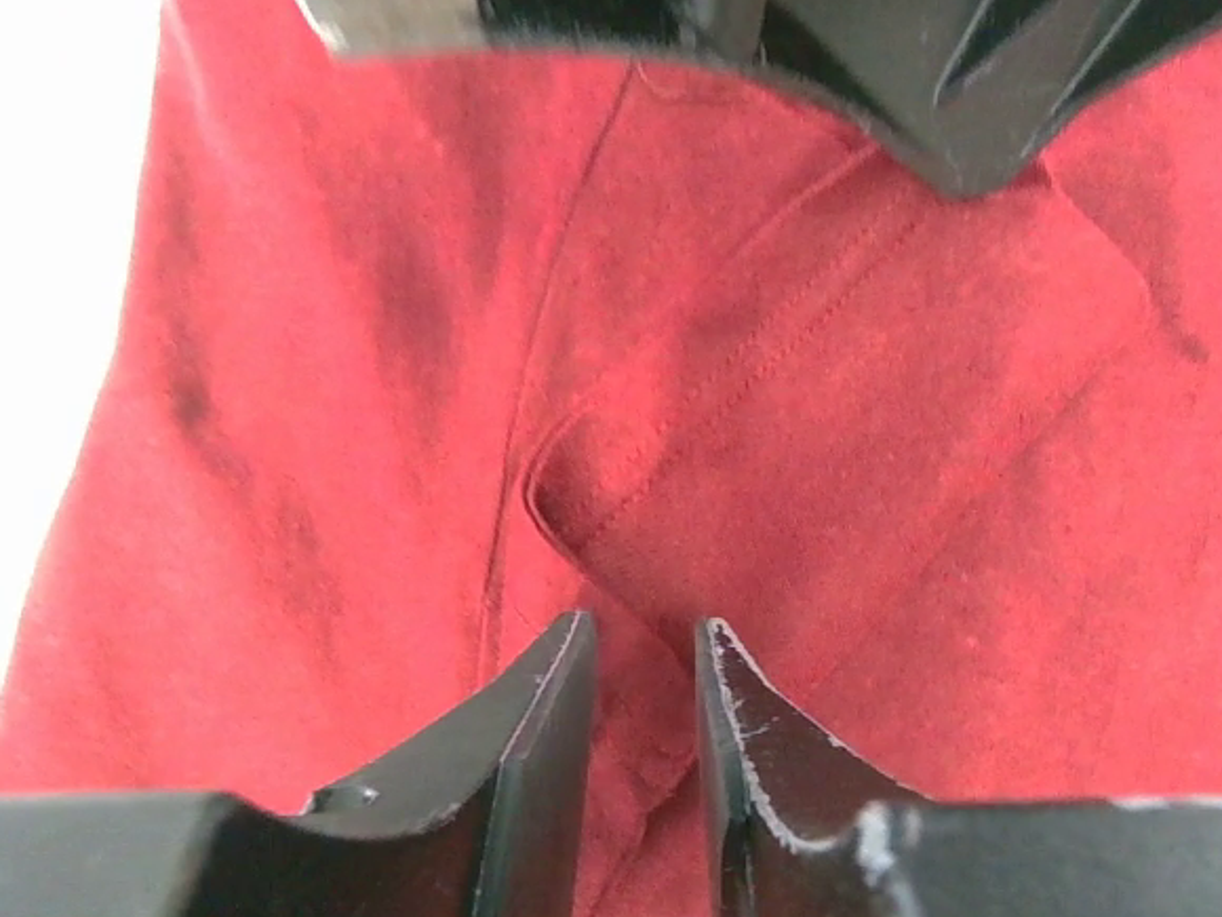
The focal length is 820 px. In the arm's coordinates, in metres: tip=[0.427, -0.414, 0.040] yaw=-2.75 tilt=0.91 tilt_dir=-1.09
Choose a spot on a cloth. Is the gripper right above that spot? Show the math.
Cloth: at (841, 407)
Spot straight below the gripper: (654, 624)
Gap right in the picture ≈ 0.037 m
Gap up in the picture ≈ 0.042 m
Picture right, in the arm's axes = (cos(yaw), sin(yaw)) = (cos(-2.75), sin(-2.75)) = (-0.924, -0.382)
Picture up, in the arm's axes = (-sin(yaw), cos(yaw)) = (0.382, -0.924)
Move = gap right × picture right + gap up × picture up = 0.037 × (-0.924, -0.382) + 0.042 × (0.382, -0.924) = (-0.018, -0.053) m
Target = tip + move = (0.427, -0.414) + (-0.018, -0.053) = (0.409, -0.467) m
Distance to move = √((-0.018)² + (-0.053)²) = 0.056 m
Lined up (within 0.02 m)? 0.056 ≥ 0.02, so no
